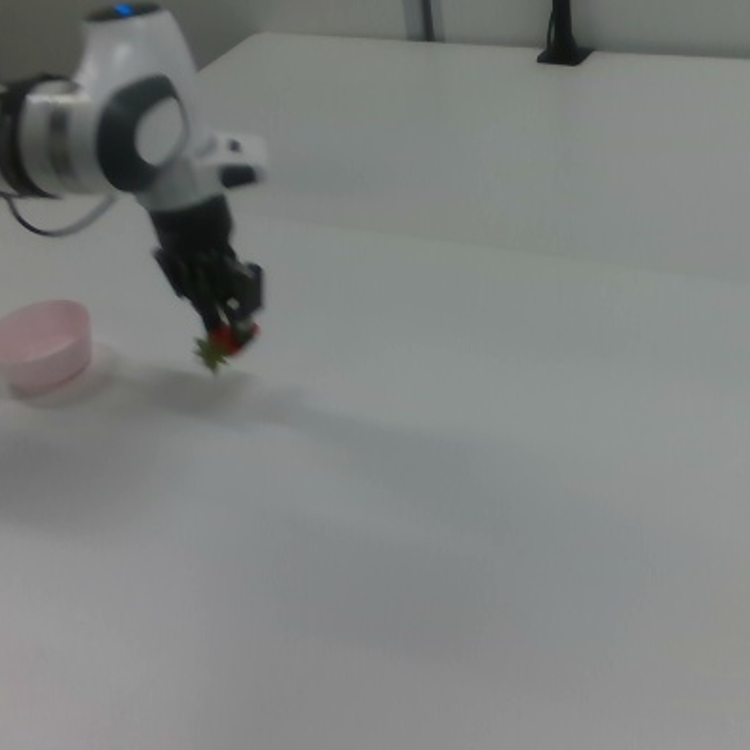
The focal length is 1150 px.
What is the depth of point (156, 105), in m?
0.945
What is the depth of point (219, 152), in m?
1.048
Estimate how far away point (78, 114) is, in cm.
91.7
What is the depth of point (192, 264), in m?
1.130
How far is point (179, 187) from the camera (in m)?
1.039
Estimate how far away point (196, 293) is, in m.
1.159
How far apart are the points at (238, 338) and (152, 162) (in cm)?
26.1
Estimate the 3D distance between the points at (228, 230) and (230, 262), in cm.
3.1
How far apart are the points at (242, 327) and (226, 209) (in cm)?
12.4
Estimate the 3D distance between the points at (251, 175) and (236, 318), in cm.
15.9
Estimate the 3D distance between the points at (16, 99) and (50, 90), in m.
0.030
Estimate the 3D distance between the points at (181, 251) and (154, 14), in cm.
22.5
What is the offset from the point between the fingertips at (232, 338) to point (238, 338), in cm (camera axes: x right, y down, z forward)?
1.0, -0.1, -3.1
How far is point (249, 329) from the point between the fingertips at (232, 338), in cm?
4.0
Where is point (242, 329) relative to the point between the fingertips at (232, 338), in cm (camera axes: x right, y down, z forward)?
1.5, -1.1, -3.9
